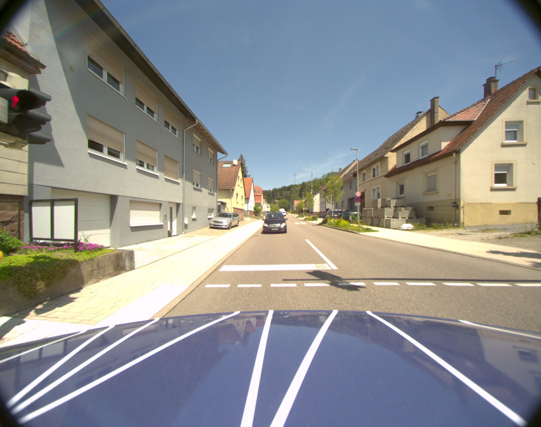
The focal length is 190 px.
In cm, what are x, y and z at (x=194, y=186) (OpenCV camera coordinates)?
(-594, -222, 1460)

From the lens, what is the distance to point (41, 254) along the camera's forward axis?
413 centimetres

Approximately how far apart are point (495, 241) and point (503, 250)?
1.98 metres

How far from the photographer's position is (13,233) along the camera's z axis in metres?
4.57

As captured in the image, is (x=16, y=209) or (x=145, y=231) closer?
(x=16, y=209)

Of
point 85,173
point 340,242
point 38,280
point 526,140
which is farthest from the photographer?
point 526,140

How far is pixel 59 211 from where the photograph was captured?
392 cm

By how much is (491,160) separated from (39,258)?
20844 mm

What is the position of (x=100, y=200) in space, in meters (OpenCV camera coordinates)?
(-6.51, -0.56, 7.23)

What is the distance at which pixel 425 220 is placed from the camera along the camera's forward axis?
1426 cm

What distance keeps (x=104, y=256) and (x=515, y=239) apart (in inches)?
605

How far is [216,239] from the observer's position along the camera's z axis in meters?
11.7

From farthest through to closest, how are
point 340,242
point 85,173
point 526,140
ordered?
point 526,140 → point 340,242 → point 85,173

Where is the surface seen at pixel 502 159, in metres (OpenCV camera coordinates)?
(14.55, -3.56, 11.97)

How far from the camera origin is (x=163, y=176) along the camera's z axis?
1065 cm

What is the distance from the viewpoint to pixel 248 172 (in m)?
58.0

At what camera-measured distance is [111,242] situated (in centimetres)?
754

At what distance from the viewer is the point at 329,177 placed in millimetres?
20359

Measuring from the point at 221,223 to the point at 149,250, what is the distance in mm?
7851

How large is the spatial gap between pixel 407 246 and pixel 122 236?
12.3 m

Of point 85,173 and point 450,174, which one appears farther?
point 450,174

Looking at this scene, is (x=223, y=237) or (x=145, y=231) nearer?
(x=145, y=231)

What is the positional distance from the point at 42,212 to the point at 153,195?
5.76 m
